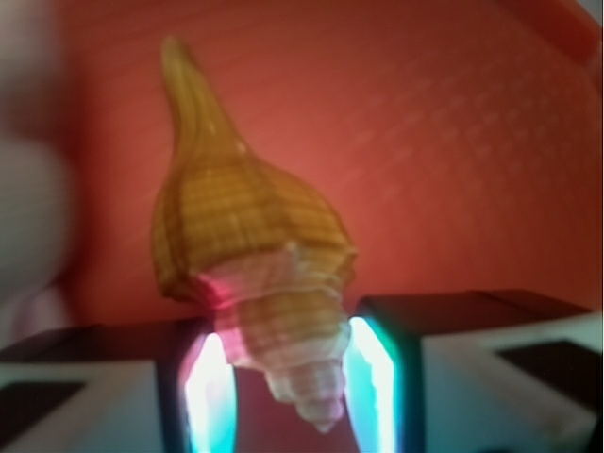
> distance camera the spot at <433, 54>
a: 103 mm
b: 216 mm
a
